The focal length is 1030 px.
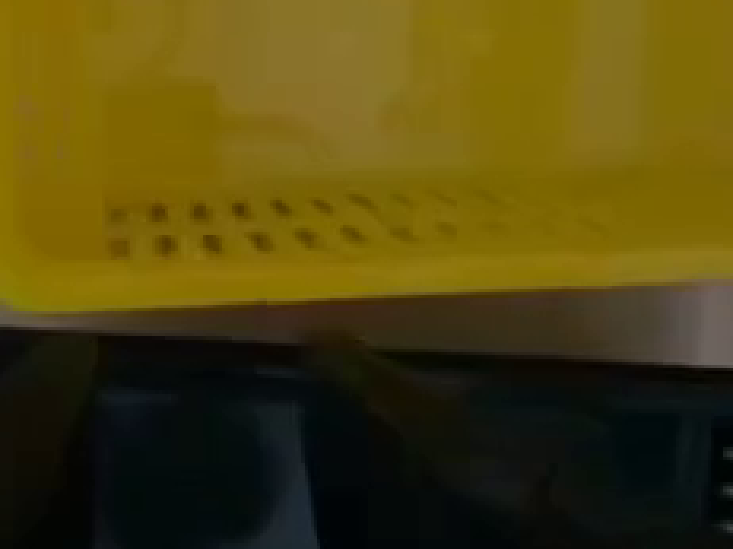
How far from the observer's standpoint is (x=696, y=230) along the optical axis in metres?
0.16

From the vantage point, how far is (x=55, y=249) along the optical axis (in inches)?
5.63

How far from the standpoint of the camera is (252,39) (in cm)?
19.0

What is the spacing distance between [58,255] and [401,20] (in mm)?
87

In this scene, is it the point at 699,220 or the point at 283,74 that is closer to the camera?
the point at 699,220

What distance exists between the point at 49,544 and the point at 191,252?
0.270 ft

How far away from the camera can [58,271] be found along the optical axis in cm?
13.5

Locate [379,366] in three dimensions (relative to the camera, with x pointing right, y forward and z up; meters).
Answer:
(0.001, 0.098, -0.008)

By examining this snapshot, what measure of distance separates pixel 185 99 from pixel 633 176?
3.25 inches

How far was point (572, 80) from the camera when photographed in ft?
0.67

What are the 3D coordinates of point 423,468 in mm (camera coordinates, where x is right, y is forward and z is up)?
(4, 80, -14)

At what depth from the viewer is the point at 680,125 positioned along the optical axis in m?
0.21

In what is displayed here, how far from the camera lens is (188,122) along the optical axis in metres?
0.19

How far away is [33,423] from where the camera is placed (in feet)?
0.26

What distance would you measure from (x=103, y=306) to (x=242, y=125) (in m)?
0.07

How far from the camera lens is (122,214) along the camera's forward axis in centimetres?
17.5

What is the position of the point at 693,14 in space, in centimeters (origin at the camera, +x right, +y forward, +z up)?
(5.9, 20.7, 4.9)

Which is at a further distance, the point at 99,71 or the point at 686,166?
the point at 686,166

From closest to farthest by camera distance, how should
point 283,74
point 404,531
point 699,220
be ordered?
point 404,531, point 699,220, point 283,74

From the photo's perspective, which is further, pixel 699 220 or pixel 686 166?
pixel 686 166

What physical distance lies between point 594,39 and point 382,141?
4.4 centimetres

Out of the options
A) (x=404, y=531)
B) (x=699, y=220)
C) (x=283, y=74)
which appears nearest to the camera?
(x=404, y=531)

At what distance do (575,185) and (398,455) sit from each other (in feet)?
0.40
